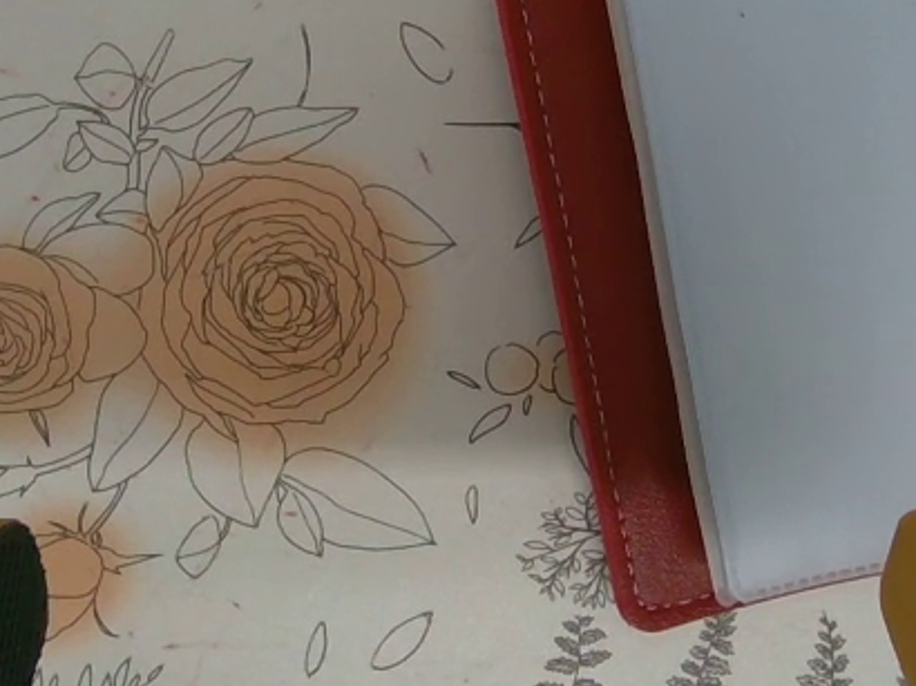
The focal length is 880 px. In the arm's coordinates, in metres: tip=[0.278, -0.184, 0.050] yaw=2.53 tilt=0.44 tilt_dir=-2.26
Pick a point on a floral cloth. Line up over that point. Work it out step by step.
Floral cloth: pixel (141, 231)
Where the gripper would land: (450, 456)
Offset right in the image: about -0.046 m
Offset up in the image: about 0.036 m
Image right, in the arm's axes = (cos(yaw), sin(yaw)) = (cos(2.53), sin(2.53)) = (-0.819, 0.574)
Image up, in the arm's axes = (-sin(yaw), cos(yaw)) = (-0.574, -0.819)
Move = offset right * image right + offset up * image up = -0.046 * (-0.819, 0.574) + 0.036 * (-0.574, -0.819) = (0.017, -0.056) m
Goal = tip + move = (0.278, -0.184) + (0.017, -0.056) = (0.295, -0.240) m
Distance to move = sqrt(0.017^2 + (-0.056)^2) = 0.059 m
Lined up before moving (within 0.02 m)? 0.059 >= 0.02, so no
